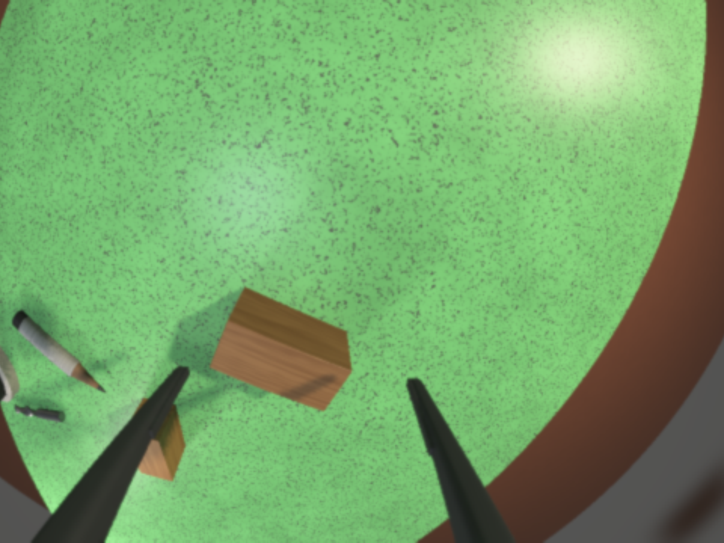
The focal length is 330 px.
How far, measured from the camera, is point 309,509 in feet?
1.009

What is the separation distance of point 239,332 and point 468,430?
9.28 inches

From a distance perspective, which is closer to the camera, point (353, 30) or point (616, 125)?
point (353, 30)

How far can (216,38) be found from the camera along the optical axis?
0.145 meters

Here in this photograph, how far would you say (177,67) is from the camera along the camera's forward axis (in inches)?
5.80

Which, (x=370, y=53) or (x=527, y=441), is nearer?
(x=370, y=53)

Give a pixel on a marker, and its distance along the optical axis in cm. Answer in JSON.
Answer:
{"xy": [53, 349], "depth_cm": 18.8}

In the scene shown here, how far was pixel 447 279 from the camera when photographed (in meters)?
0.218

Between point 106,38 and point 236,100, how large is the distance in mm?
111

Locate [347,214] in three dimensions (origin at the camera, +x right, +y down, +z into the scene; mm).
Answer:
(-8, -34, 194)

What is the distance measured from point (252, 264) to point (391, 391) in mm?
144

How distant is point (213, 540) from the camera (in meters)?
0.339

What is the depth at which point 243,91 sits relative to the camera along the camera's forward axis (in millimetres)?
160

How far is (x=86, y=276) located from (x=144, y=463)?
0.537ft

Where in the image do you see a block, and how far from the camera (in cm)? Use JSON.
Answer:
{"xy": [282, 350], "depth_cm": 17.1}

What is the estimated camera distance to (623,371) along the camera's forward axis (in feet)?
5.617

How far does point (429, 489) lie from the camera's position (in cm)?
31.4

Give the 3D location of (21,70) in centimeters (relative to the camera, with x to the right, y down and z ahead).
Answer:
(-25.0, -15.6, 11.6)

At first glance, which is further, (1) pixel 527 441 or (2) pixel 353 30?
(1) pixel 527 441
